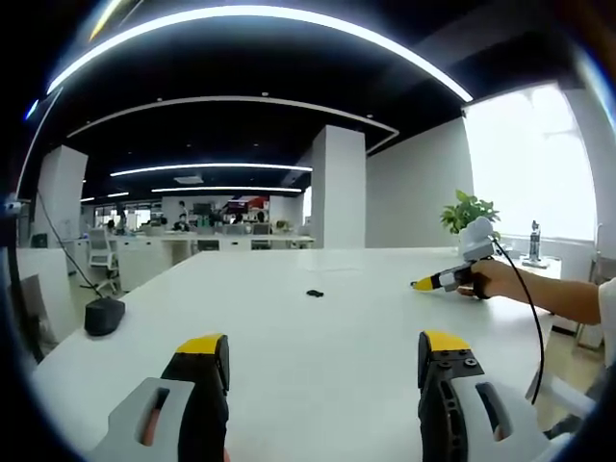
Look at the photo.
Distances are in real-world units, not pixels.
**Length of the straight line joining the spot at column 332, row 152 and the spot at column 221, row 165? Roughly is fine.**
Straight-line distance, the spot at column 332, row 152 to the spot at column 221, row 165: 297 centimeters.

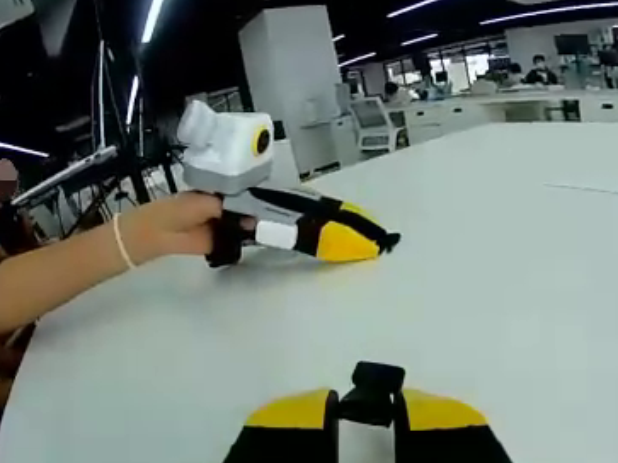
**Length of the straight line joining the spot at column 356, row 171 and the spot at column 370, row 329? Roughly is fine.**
Straight-line distance, the spot at column 356, row 171 to the spot at column 370, row 329: 48 centimeters.

